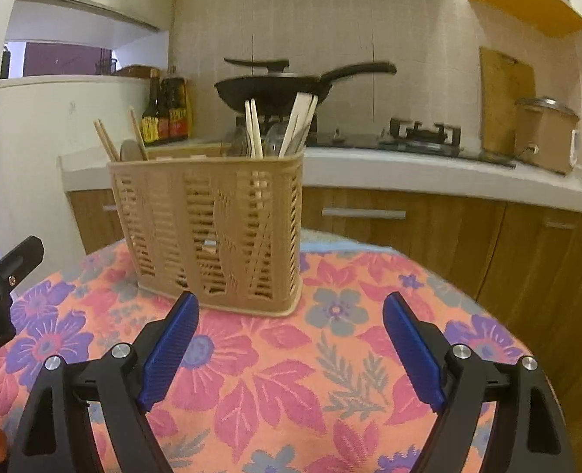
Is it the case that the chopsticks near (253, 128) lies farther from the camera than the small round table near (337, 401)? Yes.
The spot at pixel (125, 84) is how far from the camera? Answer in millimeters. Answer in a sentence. Relative to the camera, the spot at pixel (125, 84) sits at a depth of 649 mm.
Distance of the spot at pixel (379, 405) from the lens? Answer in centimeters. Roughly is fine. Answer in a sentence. From where the picture was taken, the spot at pixel (379, 405) is about 15 cm away.
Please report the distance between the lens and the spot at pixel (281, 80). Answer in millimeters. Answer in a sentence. From the viewpoint of this photo, the spot at pixel (281, 80) is 519 mm away.
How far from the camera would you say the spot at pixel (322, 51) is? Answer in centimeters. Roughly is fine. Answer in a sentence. The estimated depth of the spot at pixel (322, 51) from the camera is 81 cm.
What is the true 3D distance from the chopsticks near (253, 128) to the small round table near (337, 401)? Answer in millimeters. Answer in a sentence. Between the chopsticks near (253, 128) and the small round table near (337, 401), the distance is 243 mm.
